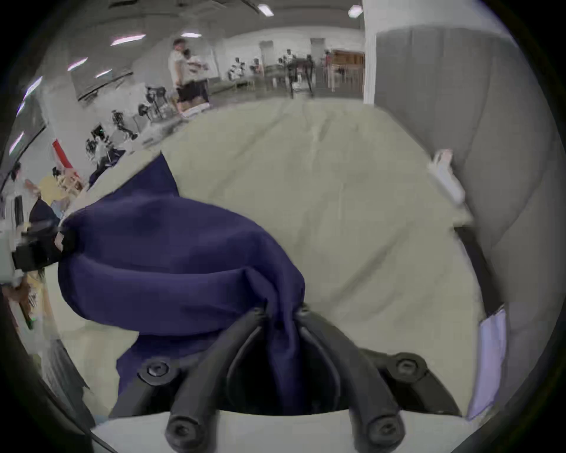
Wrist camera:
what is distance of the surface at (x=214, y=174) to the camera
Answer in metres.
~0.292 m
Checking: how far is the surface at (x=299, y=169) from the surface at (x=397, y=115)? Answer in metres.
~0.572 m
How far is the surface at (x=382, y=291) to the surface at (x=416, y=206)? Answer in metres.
~0.147 m
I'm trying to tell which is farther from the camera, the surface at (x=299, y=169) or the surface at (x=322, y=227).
The surface at (x=299, y=169)
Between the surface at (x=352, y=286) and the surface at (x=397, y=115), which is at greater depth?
The surface at (x=397, y=115)
